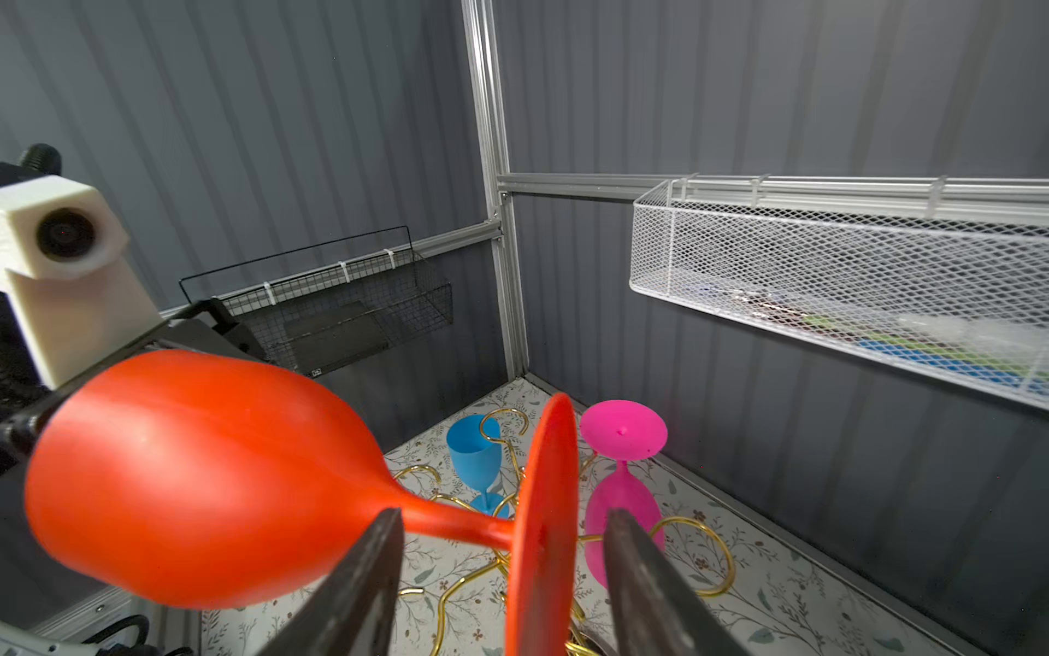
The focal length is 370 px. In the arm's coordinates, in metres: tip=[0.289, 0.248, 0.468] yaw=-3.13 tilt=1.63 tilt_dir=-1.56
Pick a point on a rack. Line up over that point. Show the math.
Rack: pixel (897, 271)
Going straight down, the gripper lands at: (503, 550)
Gap right in the picture: about 0.322 m
Gap up in the picture: about 0.219 m
Picture right, in the arm's axes = (cos(yaw), sin(yaw)) = (cos(-3.13), sin(-3.13)) = (-1.000, -0.012)
Picture up, in the arm's axes = (-sin(yaw), cos(yaw)) = (0.012, -1.000)
Move = gap right * picture right + gap up * picture up = 0.322 * (-1.000, -0.012) + 0.219 * (0.012, -1.000) = (-0.319, -0.223) m
Target = tip + move = (0.289, 0.248) + (-0.319, -0.223) = (-0.030, 0.025) m
Length of the move = sqrt((-0.319)^2 + (-0.223)^2) = 0.389 m
Lined up to begin with (within 0.02 m)? 0.389 >= 0.02, so no
